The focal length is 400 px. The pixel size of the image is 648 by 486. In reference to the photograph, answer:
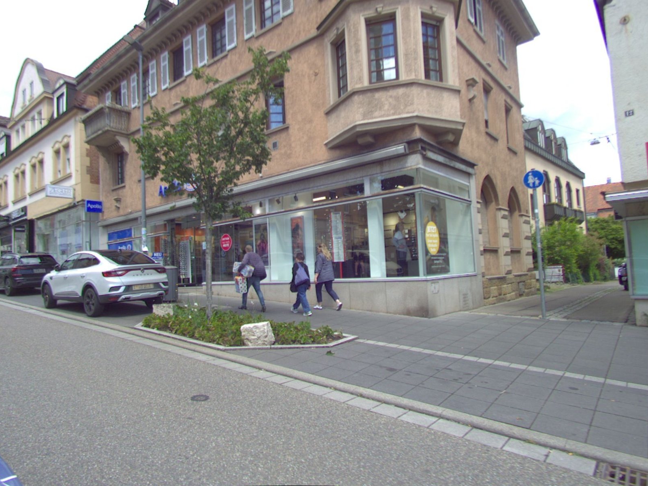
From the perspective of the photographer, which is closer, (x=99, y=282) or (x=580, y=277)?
(x=99, y=282)

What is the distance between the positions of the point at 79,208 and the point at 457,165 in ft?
62.8

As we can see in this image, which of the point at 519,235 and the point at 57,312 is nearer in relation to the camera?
the point at 57,312

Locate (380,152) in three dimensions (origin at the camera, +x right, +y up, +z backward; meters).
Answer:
(1.29, 2.03, -9.49)

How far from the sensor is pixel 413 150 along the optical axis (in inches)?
366

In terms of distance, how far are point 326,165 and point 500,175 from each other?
6.97 metres

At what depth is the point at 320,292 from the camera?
33.0ft

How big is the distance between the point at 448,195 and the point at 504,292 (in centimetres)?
477

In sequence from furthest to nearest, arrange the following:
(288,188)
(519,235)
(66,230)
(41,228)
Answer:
1. (41,228)
2. (66,230)
3. (519,235)
4. (288,188)

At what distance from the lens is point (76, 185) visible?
20.7 m

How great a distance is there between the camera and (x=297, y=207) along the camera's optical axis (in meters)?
12.0

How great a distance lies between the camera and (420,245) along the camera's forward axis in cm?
1030

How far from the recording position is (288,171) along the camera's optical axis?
11364mm

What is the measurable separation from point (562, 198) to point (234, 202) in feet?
105

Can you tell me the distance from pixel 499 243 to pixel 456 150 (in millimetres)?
4297

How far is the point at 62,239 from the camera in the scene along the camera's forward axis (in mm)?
23383

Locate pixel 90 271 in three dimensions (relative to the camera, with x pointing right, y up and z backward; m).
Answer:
(-5.52, -0.66, -9.21)

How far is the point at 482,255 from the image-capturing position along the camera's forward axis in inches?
472

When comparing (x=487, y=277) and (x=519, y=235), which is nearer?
(x=487, y=277)

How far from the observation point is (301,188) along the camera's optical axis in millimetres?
11235

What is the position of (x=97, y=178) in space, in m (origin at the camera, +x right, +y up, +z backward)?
(-12.30, 3.43, -21.18)

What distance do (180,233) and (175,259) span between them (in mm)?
1202

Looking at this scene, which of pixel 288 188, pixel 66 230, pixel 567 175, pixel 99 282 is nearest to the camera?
pixel 99 282
